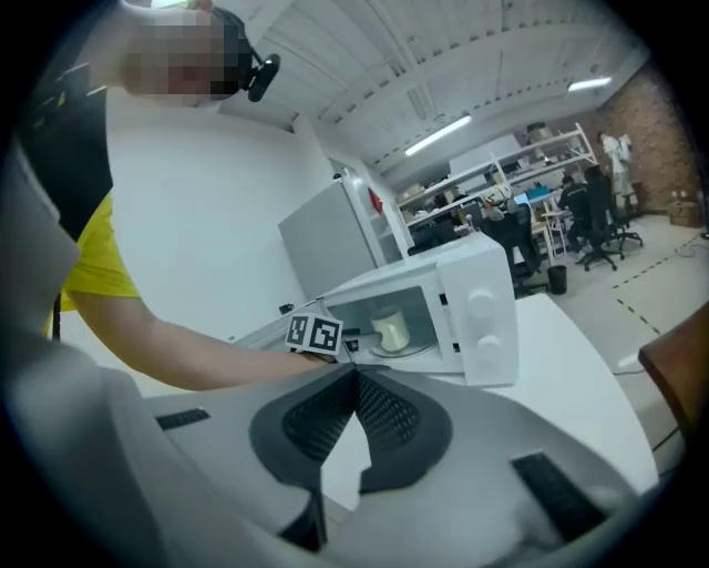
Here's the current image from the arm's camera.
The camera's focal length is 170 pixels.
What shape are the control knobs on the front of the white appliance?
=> The control knobs are round.
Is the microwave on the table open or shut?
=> Open
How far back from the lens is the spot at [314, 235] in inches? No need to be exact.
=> 34 in.
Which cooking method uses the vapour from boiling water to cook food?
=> Steaming
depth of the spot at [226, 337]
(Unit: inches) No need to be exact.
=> 28 in.
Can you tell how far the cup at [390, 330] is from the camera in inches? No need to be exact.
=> 16 in.
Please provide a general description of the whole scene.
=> The photo shows a bright, workshop-like office seen through a wide-angle lens, with dark gripper jaws in the foreground. A person in a yellow sleeve reaches towards a white appliance on a white table. Shelving, desks, office chairs and other people are visible in the background.
